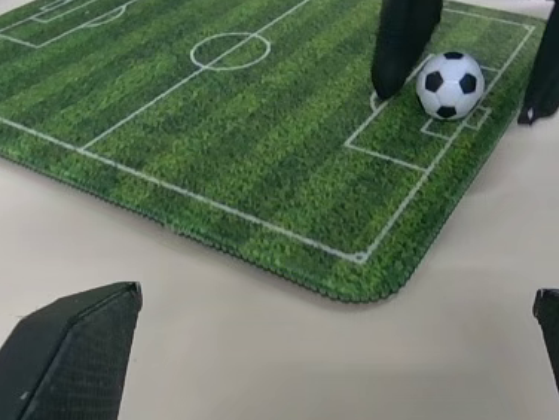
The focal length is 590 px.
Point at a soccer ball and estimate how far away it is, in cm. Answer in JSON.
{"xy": [451, 82], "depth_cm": 19.2}
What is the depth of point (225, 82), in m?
0.221
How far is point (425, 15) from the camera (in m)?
0.207
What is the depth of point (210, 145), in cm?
19.1
